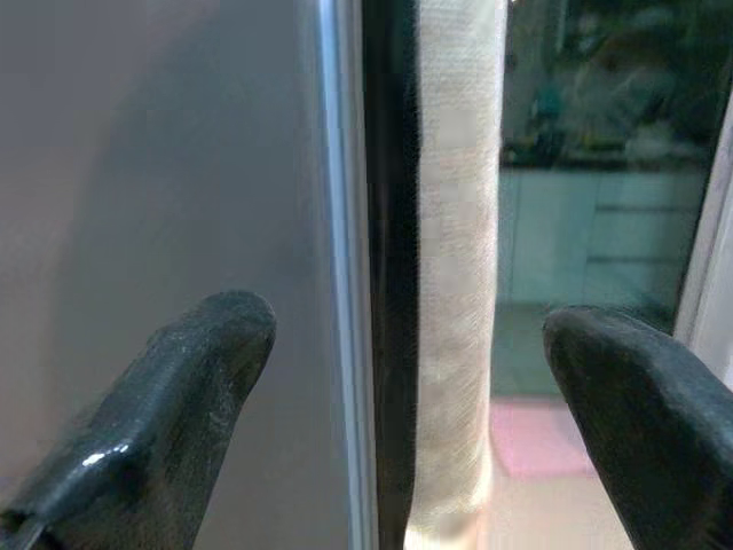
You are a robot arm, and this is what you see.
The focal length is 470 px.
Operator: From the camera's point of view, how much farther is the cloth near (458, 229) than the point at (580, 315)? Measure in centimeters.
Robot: About 2.9 centimeters.
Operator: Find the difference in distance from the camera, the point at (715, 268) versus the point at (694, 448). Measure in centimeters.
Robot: About 116.7 centimeters.
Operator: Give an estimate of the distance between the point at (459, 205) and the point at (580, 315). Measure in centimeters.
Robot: About 4.2 centimeters.
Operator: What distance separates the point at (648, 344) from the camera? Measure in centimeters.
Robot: About 7.3 centimeters.
